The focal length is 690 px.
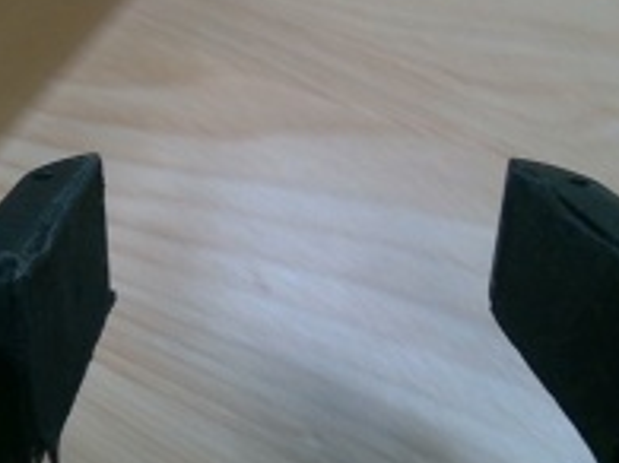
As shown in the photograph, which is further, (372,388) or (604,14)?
(604,14)

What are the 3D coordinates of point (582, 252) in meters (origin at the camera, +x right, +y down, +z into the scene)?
(0.031, 0.002, 0.084)

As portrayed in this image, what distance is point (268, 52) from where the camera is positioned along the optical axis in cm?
19.0

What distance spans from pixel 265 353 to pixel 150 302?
0.028m

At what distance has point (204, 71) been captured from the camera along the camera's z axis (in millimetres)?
187

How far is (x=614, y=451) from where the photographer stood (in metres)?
0.079

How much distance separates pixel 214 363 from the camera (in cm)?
14.3

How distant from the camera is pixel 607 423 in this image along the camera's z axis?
0.263 feet

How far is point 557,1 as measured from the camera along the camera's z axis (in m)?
0.196

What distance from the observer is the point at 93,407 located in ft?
0.455

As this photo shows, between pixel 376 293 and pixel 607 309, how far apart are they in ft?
0.242

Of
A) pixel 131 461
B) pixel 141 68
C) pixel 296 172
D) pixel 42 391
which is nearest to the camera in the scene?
pixel 42 391

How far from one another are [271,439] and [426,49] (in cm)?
11.1

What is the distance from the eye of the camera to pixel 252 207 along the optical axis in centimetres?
16.3

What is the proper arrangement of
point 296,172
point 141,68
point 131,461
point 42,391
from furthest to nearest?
point 141,68 → point 296,172 → point 131,461 → point 42,391

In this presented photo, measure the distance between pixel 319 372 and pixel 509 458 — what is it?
0.038 m

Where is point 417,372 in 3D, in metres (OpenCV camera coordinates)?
(0.021, 0.028, 0.142)

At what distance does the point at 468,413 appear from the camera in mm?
137

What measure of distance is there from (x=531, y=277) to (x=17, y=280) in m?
0.064

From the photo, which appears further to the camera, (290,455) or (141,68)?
(141,68)

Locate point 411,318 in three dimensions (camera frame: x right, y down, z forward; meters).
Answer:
(0.021, 0.018, 0.147)

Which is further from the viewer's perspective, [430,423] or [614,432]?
[430,423]

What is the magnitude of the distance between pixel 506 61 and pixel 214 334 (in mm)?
105
